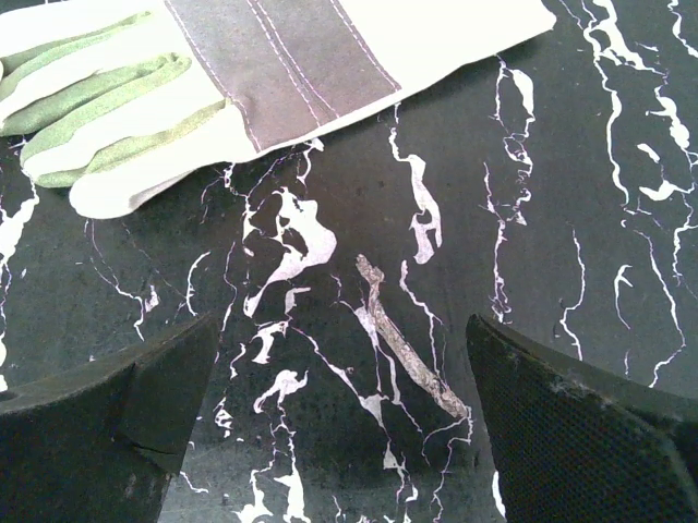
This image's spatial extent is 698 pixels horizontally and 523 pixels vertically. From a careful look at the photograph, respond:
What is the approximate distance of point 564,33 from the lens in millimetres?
222

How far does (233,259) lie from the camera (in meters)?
0.18

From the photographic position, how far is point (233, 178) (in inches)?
7.55

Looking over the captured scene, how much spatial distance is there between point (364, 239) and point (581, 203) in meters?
0.10

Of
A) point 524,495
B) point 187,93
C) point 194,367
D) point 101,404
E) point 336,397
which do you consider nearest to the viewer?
point 101,404

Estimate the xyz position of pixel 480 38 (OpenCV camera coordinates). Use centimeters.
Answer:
(6.5, -11.3, 21.1)

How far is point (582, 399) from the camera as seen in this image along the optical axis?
3.04 inches

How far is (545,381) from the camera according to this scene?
0.09 meters

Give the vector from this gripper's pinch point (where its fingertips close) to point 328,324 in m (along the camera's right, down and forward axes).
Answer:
(-0.006, 0.004, 0.023)

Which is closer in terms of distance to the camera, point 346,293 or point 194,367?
point 194,367

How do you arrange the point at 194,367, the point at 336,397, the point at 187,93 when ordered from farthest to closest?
1. the point at 187,93
2. the point at 336,397
3. the point at 194,367

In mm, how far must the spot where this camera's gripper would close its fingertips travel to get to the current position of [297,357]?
31

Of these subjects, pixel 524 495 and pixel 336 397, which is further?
pixel 336 397

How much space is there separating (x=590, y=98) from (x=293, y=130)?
0.15m

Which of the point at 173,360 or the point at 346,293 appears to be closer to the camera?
the point at 173,360

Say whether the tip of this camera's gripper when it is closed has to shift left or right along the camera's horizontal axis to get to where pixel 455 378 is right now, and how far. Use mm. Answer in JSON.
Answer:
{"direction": "right", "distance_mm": 43}

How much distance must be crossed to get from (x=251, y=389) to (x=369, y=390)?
0.04 meters

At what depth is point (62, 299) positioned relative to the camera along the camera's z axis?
0.17 m

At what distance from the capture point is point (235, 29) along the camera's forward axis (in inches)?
8.29

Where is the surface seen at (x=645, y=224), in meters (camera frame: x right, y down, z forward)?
(0.131, -0.018, 0.188)

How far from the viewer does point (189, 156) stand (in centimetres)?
18.2

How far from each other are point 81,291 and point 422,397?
0.475 feet

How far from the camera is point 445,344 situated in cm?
17.0

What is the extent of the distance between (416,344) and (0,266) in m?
0.18

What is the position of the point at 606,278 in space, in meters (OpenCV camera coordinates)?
(0.109, 0.005, 0.180)

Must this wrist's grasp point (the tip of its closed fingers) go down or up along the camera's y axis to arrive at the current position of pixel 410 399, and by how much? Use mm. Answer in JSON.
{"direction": "down", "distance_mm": 31}

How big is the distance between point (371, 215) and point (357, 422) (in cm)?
8.6
